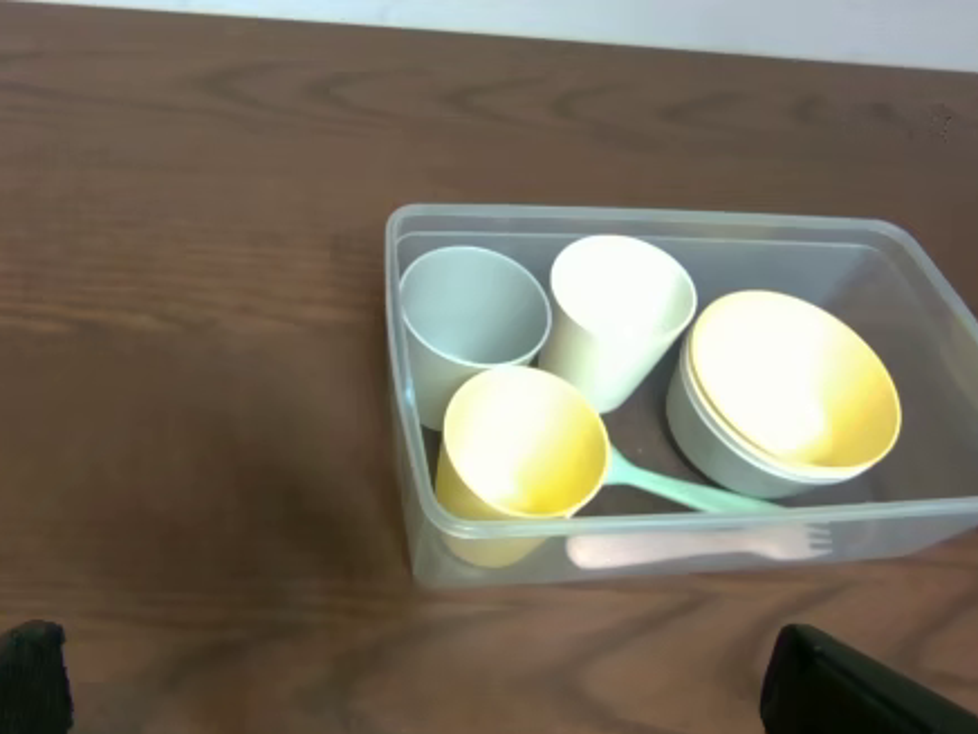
Q: Do you need to move left to be aligned with the container near (972, 468)? Answer yes or no.
A: no
Q: What's the approach distance from the fingertips to the container near (972, 468)? Answer in cm.
A: 25 centimeters
